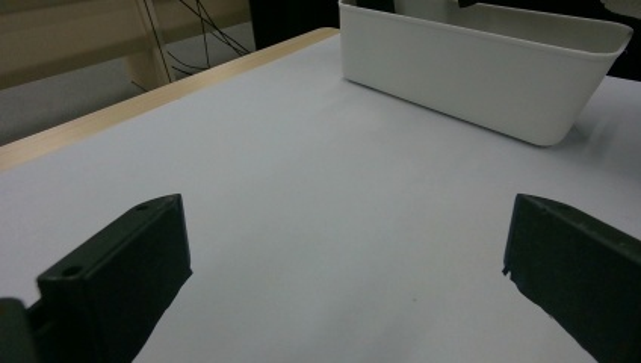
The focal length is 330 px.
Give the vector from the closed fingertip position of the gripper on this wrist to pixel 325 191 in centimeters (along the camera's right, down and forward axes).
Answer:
(-0.5, 0.1, 16.8)

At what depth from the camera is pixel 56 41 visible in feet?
4.186

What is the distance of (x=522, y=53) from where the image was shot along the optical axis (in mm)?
287

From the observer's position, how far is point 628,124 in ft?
1.193

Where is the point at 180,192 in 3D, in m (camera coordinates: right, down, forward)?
(-0.120, 0.009, 0.280)

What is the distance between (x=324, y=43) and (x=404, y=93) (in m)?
0.246

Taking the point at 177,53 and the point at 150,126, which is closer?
the point at 150,126

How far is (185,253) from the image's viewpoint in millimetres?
85

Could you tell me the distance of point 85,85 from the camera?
1958mm

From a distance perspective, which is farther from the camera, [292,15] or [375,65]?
[292,15]

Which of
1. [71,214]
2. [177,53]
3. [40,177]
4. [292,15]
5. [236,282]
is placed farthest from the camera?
[177,53]

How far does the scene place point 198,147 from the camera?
330 millimetres

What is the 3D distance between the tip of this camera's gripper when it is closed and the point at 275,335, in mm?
116

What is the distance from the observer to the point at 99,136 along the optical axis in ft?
1.133

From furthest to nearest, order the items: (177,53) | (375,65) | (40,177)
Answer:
(177,53) → (375,65) → (40,177)

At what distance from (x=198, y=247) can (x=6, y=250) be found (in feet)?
0.447

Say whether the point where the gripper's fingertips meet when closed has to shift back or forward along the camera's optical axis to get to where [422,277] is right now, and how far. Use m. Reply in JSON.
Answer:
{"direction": "forward", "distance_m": 0.104}

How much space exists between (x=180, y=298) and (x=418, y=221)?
0.177m

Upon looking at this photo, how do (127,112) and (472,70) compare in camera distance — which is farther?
(127,112)

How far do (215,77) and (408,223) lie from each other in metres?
0.388

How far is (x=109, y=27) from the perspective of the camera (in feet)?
4.518

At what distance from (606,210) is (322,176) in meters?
0.234

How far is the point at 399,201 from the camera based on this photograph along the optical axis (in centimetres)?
27.2

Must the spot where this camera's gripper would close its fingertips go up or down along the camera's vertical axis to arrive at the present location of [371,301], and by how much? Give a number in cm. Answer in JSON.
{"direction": "down", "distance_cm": 6.7}

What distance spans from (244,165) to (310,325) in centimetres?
16.7

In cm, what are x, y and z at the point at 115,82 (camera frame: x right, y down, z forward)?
(-126.0, -61.2, 200.4)

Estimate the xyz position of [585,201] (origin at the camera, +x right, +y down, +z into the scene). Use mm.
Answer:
(222, 17, 272)
